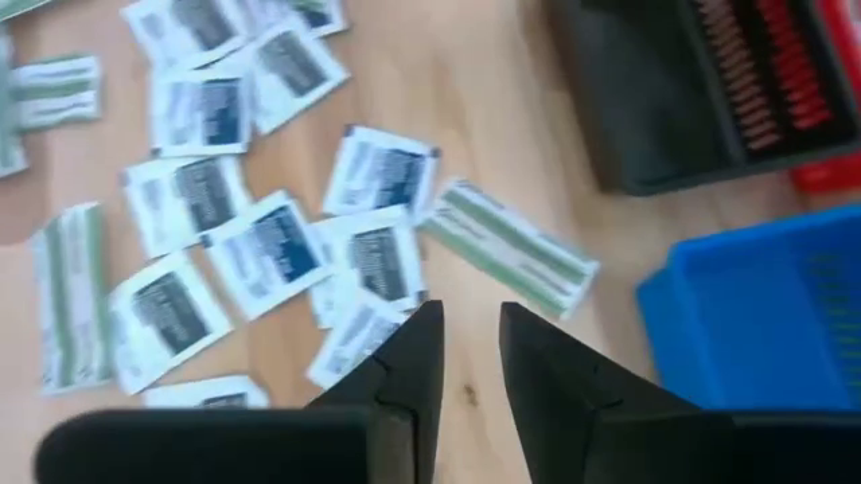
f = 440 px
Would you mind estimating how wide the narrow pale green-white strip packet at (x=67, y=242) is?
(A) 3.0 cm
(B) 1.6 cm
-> (A)
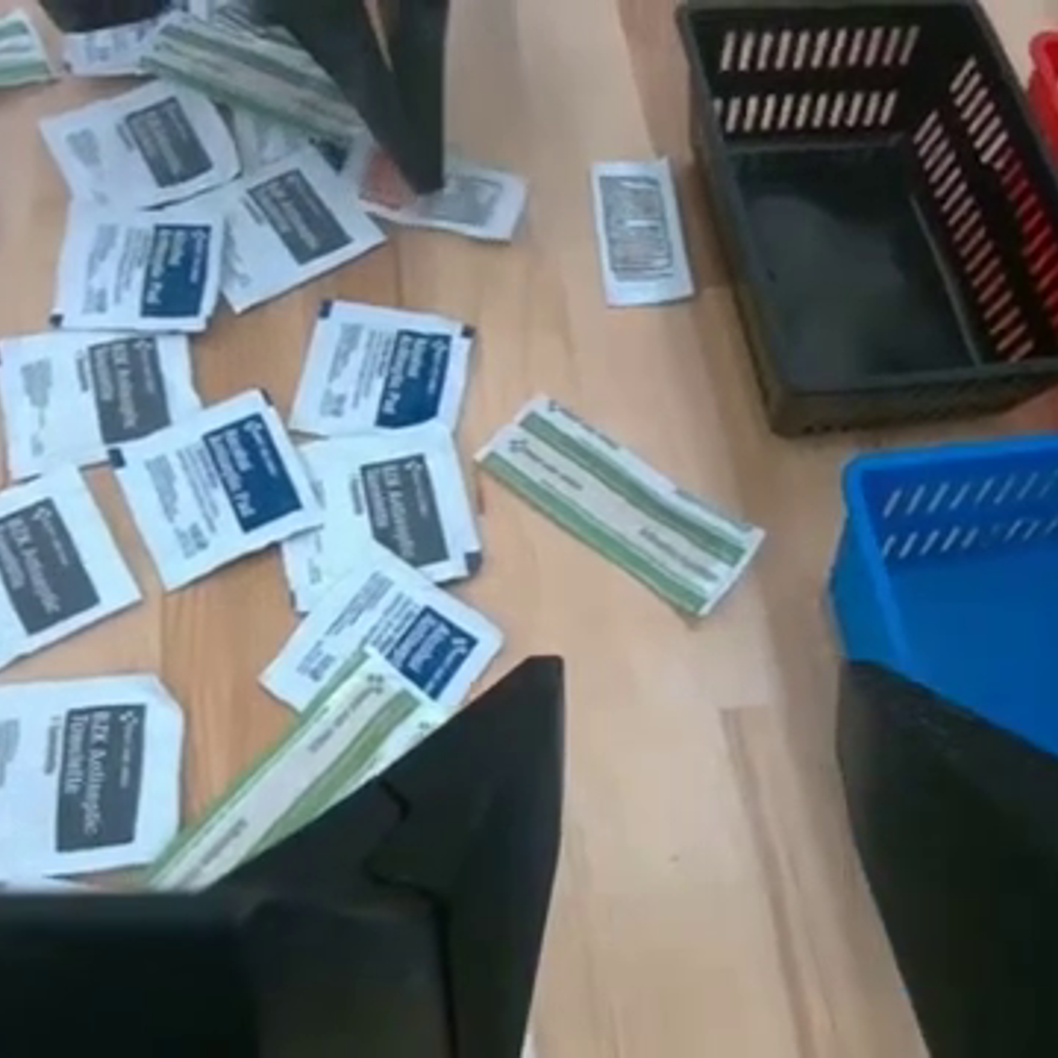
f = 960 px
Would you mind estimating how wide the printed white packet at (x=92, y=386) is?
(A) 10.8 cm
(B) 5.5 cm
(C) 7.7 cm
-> (B)
